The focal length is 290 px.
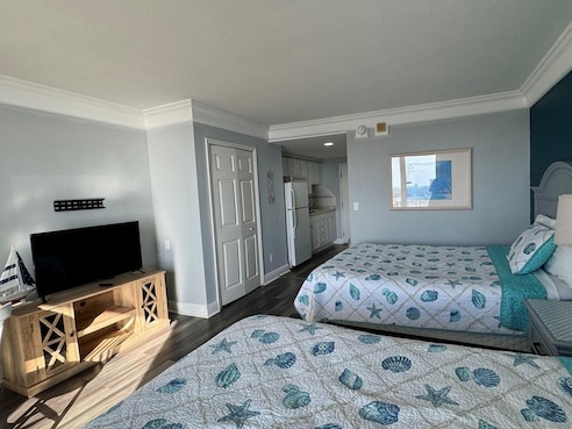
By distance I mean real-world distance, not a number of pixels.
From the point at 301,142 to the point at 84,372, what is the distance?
3.77 meters

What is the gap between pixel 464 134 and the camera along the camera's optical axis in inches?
131

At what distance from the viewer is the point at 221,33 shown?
1.88 meters

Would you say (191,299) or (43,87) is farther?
(191,299)

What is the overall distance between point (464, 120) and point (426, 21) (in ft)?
6.89

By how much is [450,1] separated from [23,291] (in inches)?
140

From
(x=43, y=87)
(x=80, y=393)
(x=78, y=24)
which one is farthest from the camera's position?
(x=43, y=87)

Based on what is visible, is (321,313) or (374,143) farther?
(374,143)

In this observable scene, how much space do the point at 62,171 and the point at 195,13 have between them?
7.05 feet

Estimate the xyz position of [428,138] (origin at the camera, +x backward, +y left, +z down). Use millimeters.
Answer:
(-3530, -1873, -984)

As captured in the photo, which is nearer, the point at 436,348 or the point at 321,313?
the point at 436,348

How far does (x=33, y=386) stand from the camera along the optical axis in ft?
7.63

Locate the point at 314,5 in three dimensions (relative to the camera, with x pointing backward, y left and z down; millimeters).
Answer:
(-1587, -173, -1175)

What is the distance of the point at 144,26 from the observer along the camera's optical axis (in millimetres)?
1805

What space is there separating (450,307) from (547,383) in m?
1.10

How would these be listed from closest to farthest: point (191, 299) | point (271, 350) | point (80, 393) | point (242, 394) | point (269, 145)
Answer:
point (242, 394) < point (271, 350) < point (80, 393) < point (191, 299) < point (269, 145)

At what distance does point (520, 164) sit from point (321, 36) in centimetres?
287

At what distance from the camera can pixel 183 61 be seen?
225 cm

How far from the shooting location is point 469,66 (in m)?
2.35

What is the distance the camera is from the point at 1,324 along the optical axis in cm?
174

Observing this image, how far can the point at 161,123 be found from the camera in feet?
11.5

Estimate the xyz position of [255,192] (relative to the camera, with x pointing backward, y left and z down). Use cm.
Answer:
(-425, 41, -33)

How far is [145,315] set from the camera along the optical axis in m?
3.12
